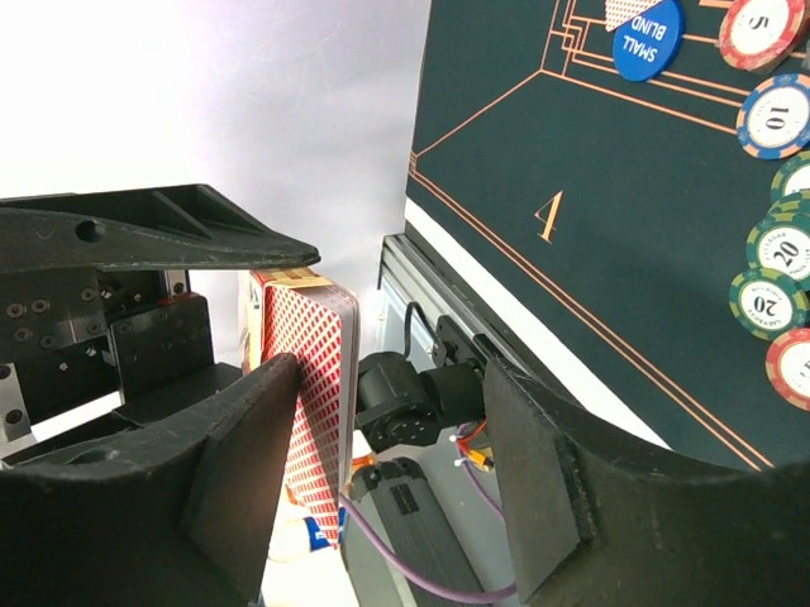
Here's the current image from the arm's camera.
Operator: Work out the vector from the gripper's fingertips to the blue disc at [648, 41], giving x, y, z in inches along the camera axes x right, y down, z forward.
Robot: 6.0, -7.0, 6.0
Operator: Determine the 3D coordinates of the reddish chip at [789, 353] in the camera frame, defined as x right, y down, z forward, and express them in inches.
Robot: 7.4, 1.0, 9.4
